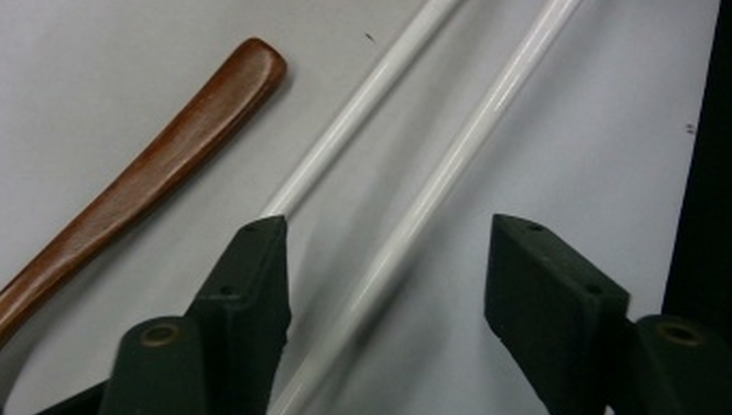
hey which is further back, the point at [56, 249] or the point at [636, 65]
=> The point at [636, 65]
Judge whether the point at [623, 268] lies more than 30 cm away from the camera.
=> No
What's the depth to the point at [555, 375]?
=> 7.6 cm
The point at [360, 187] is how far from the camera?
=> 12.8 cm
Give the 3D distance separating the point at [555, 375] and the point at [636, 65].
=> 10.8 cm
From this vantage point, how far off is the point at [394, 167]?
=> 13.0 cm
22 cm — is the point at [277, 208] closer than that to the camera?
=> Yes
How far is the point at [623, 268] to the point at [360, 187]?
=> 7.4 cm
